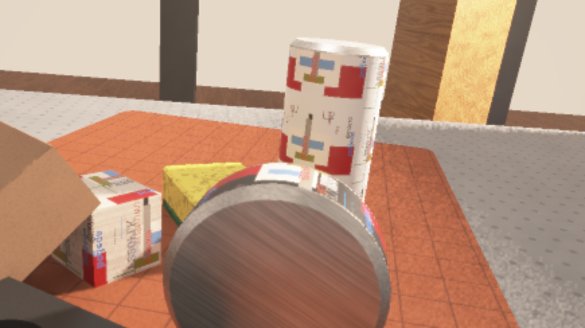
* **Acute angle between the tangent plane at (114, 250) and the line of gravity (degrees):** 0
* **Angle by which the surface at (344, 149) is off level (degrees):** 90
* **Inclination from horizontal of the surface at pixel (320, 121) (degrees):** 90
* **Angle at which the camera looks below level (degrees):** 17
